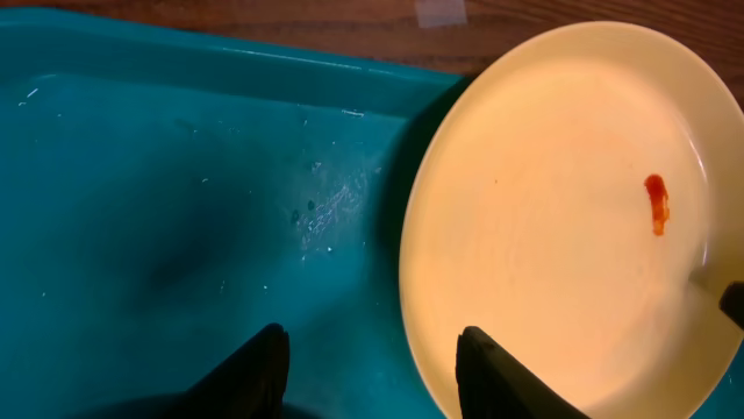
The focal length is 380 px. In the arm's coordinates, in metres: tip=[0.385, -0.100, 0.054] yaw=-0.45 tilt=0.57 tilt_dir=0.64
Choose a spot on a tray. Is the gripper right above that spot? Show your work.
Tray: at (210, 156)
Spot straight below the gripper: (329, 301)
Gap right in the image ≈ -0.045 m
Gap up in the image ≈ 0.055 m
Image right, in the arm's axes = (cos(yaw), sin(yaw)) = (cos(-0.45), sin(-0.45)) = (0.900, -0.435)
Image up, in the arm's axes = (-sin(yaw), cos(yaw)) = (0.435, 0.900)
Move = gap right × image right + gap up × image up = -0.045 × (0.900, -0.435) + 0.055 × (0.435, 0.900) = (-0.017, 0.069) m
New position = tip + move = (0.385, -0.100) + (-0.017, 0.069) = (0.368, -0.031) m
Distance to move = √((-0.017)² + 0.069²) = 0.071 m
Lined up (within 0.02 m)? 0.071 ≥ 0.02, so no
